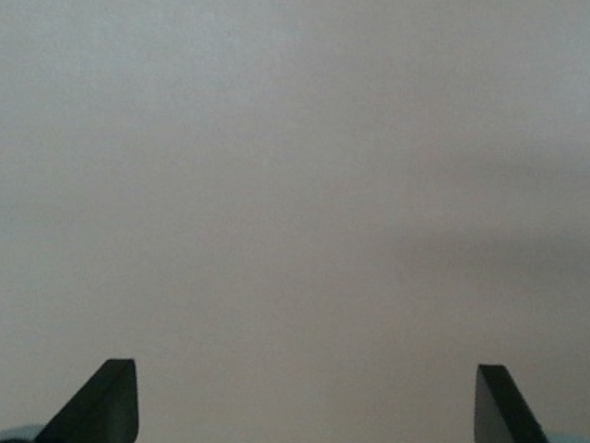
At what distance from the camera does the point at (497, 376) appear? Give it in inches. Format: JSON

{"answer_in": 5.5}

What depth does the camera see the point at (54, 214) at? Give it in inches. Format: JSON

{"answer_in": 24.7}

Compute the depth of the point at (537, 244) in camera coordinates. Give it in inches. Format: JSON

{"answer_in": 22.9}

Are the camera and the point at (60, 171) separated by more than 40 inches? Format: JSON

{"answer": false}

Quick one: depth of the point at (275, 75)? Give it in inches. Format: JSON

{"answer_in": 22.5}

